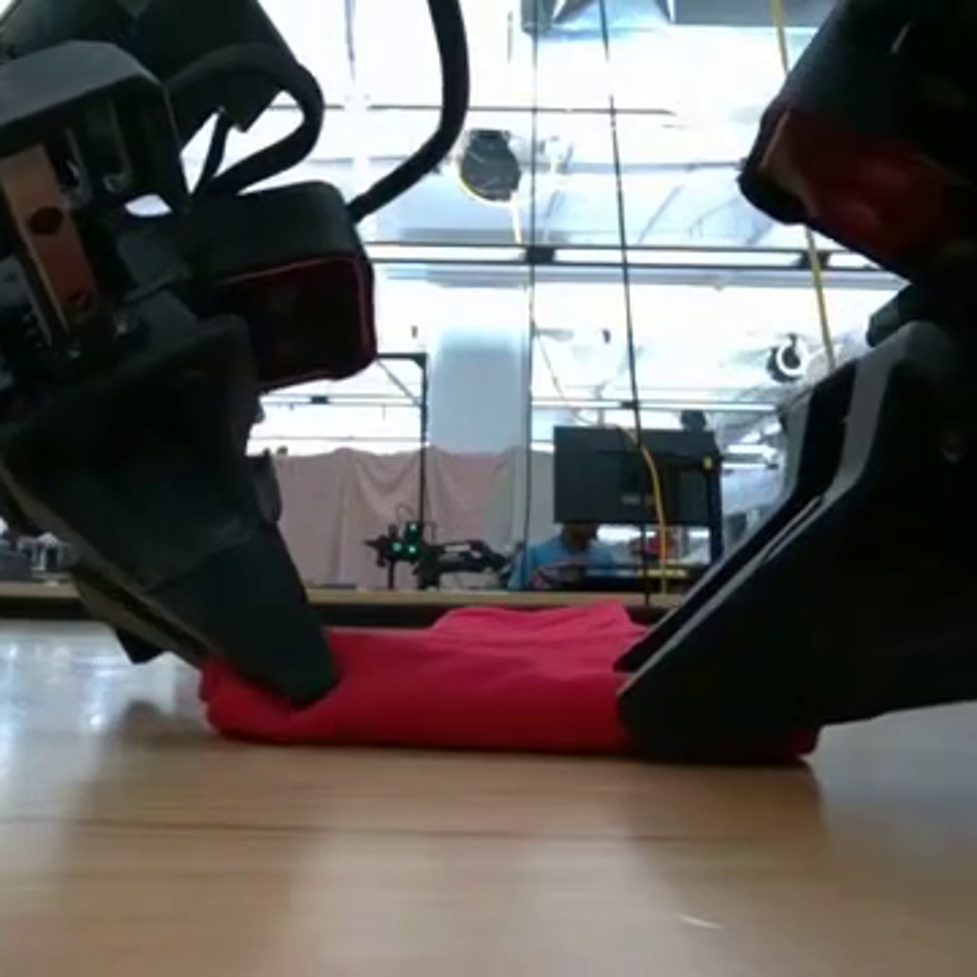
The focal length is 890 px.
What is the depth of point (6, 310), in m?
0.178
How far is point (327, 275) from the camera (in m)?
0.233
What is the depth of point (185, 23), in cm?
23.7
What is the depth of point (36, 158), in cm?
15.5
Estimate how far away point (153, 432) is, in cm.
19.6
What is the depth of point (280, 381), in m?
0.259
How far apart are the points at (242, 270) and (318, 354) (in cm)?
4.0
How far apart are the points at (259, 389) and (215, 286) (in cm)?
4.0
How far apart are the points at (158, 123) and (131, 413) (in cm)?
5.9
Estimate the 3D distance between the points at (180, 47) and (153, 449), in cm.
12.0
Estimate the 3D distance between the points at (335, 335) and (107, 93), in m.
0.110
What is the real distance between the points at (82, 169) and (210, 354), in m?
0.043
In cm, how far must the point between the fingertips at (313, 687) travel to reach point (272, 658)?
1.3
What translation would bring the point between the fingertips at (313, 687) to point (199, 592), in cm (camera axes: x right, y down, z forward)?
-2.2, -2.0, -0.4
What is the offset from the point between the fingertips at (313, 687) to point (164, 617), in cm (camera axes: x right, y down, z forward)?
-3.5, -1.1, 2.1
